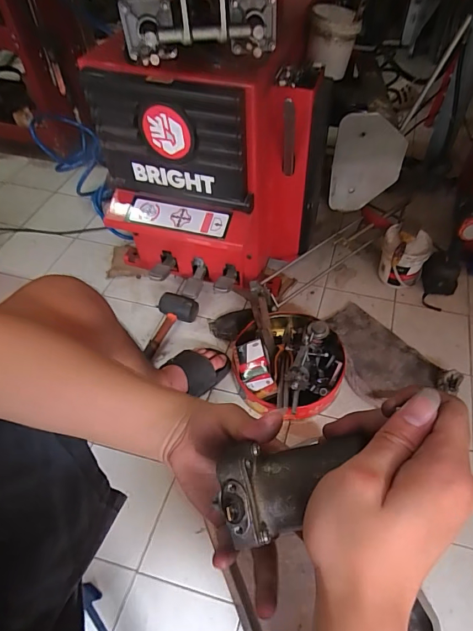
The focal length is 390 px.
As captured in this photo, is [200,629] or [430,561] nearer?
[430,561]

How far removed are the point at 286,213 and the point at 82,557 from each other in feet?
2.78

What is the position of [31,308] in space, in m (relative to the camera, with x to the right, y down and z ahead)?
(-0.207, -0.005, 0.424)

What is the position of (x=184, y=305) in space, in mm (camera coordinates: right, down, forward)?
(-126, -19, 1009)

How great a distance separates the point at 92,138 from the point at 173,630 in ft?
4.36

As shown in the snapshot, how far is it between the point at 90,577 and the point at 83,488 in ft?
1.23

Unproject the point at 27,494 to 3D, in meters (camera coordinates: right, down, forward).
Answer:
(-0.198, 0.173, 0.378)

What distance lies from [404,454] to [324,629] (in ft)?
0.30

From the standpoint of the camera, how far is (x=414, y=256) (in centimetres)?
101.8

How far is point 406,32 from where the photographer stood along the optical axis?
7.371ft

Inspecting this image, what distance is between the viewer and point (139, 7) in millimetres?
662

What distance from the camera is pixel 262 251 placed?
43.08 inches

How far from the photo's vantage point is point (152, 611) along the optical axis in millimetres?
640

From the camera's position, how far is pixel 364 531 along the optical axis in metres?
0.17

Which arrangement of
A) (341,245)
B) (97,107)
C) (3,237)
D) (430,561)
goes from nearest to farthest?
1. (430,561)
2. (97,107)
3. (341,245)
4. (3,237)

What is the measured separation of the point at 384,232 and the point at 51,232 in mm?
1014

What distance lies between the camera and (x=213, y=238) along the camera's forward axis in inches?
35.96

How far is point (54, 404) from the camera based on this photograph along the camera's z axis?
13.07 inches

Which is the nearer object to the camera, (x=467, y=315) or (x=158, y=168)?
(x=158, y=168)

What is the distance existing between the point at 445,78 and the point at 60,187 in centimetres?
132.3

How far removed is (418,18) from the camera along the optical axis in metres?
2.20

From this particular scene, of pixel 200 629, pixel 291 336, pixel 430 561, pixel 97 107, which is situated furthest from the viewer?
pixel 291 336

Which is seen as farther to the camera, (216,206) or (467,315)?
(467,315)
